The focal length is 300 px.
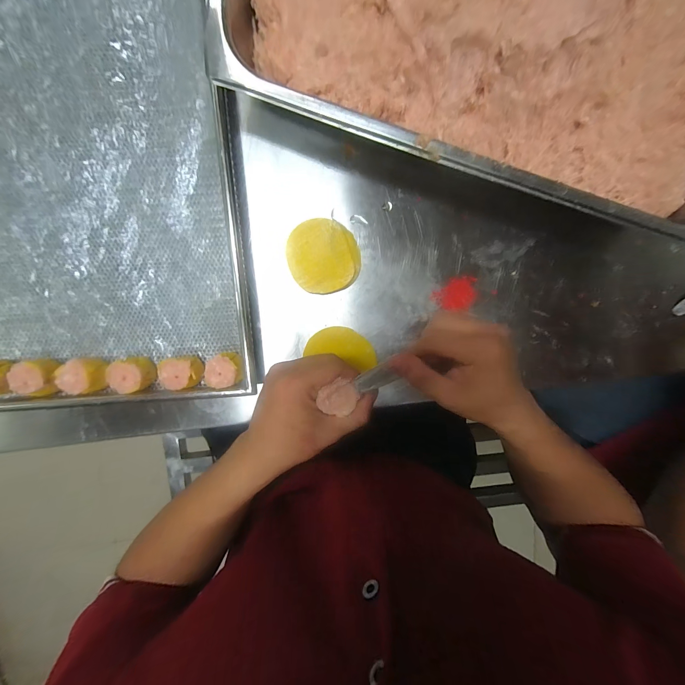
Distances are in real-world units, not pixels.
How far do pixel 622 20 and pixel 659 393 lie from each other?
459 mm

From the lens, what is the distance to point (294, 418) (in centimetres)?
23.2

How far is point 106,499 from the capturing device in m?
1.583

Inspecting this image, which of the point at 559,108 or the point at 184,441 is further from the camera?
the point at 184,441

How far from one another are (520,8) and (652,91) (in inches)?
6.19

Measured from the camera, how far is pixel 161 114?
301mm

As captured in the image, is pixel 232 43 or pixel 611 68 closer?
pixel 232 43

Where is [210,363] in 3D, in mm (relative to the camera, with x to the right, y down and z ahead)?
(-138, 22, 315)

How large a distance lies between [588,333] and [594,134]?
0.714 ft

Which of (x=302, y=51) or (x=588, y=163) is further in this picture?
(x=588, y=163)

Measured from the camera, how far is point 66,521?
1448 mm

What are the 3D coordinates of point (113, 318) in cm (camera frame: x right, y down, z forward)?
(-25.6, -2.7, 33.4)

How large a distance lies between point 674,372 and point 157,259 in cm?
69.2

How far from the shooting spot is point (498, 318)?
360 mm

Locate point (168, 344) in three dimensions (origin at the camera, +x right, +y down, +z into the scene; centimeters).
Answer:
(-19.6, 0.3, 33.8)

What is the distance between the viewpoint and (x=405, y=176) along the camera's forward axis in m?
0.334

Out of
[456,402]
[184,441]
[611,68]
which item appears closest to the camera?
[456,402]

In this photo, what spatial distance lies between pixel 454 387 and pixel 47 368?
40.4 centimetres

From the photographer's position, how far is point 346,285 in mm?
337

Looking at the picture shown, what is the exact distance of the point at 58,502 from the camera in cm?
142.2

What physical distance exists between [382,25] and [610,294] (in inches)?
15.08

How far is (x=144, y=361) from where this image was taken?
0.328 metres

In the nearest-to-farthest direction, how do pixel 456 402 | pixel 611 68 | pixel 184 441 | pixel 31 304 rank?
pixel 456 402 → pixel 611 68 → pixel 31 304 → pixel 184 441
